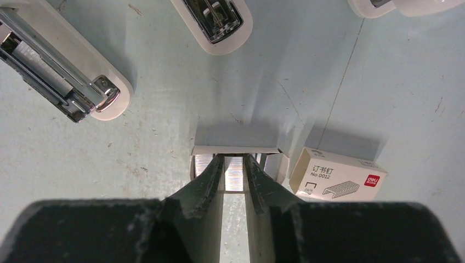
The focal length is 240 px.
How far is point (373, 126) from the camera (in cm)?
15.3
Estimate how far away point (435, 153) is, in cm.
16.4
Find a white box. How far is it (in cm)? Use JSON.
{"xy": [333, 177], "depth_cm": 14.9}
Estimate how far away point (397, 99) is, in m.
0.14
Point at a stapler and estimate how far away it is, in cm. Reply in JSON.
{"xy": [63, 68], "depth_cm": 10.7}
